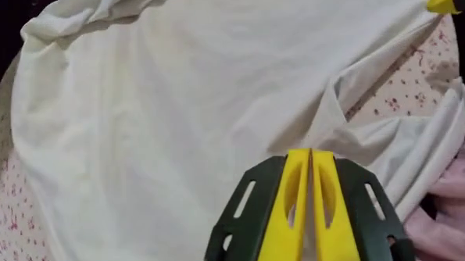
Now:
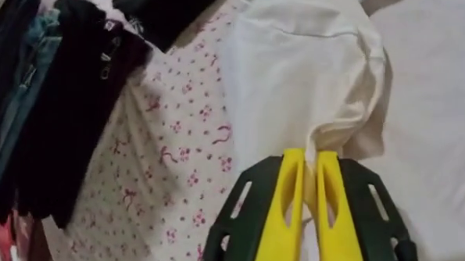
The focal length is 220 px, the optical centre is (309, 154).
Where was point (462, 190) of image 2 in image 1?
[242, 98]
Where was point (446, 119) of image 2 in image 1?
[246, 38]
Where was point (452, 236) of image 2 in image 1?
[222, 141]
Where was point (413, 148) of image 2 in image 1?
[203, 57]
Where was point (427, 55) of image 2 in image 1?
out of view
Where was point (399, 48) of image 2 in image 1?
out of view
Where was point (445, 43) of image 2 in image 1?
out of view
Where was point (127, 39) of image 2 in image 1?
out of view
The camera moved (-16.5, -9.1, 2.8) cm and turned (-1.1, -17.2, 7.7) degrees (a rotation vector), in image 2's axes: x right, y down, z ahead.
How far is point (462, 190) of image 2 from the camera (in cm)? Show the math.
Match in image 1: (242, 98)
Lens distortion: too large to triangulate
Depth ≈ 19.1 cm
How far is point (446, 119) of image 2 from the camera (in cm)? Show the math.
Match in image 1: (246, 38)
Lens distortion: too large to triangulate
Depth ≈ 20.6 cm
